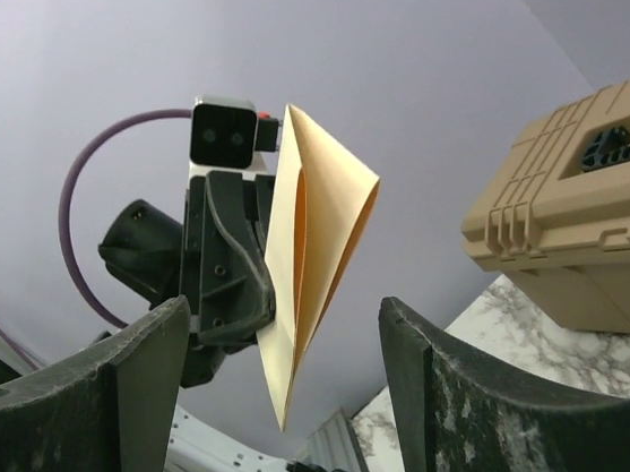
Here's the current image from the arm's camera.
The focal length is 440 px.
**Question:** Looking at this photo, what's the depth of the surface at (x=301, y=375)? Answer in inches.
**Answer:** 33.2

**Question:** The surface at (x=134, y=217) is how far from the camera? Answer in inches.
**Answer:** 12.8

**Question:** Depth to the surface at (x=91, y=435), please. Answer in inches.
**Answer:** 3.1

